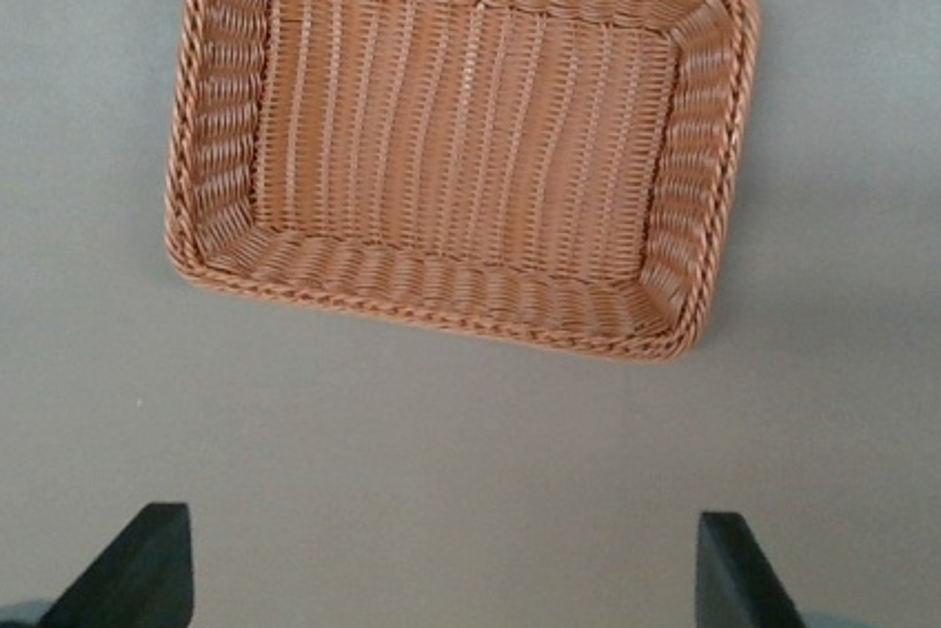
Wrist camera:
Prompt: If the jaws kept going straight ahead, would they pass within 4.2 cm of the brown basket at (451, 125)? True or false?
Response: False

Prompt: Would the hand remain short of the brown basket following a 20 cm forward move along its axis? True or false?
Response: True

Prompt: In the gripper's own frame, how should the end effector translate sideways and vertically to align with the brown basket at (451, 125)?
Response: Left 2.3 cm; up 9.8 cm

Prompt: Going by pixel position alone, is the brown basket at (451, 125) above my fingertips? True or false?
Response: True

